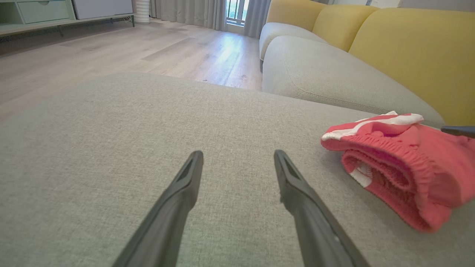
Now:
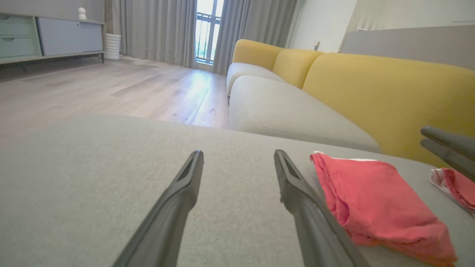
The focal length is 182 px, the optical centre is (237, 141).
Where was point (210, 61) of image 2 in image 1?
[242, 22]
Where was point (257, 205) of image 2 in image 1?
[322, 185]
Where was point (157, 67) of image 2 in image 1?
[186, 30]
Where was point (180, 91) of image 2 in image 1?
[210, 55]
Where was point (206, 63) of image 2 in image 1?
[237, 25]
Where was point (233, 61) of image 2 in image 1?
[268, 21]
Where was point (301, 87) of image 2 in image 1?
[347, 50]
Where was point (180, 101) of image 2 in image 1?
[210, 66]
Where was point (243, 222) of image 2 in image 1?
hidden
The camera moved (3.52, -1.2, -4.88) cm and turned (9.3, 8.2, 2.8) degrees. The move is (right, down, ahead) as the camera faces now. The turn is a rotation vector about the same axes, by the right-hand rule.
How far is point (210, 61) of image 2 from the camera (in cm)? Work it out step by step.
Same point in image 1: (242, 22)
Lens distortion: small
Corrected for the turn = (242, 22) rotated by (-9.3, -8.2, -2.8) degrees = (212, 60)
Shift in x = 212 − 210 = 2 px, too small to triangulate
Depth ≈ 356.4 cm
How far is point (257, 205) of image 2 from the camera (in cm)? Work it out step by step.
Same point in image 1: (322, 185)
Lens distortion: small
Corrected for the turn = (322, 185) rotated by (-9.3, -8.2, -2.8) degrees = (298, 211)
Shift in x = 298 − 257 = 41 px
Pixels from centre = 298 − 237 = 61 px
Depth = (focal length × move right − pixels from centre × move ahead) / shift = (182 × 3.52 − 61 × (-4.88)) / 41 = (640.64 − (-297.68)) / 41 = 938.32 / 41 = 22.9 cm
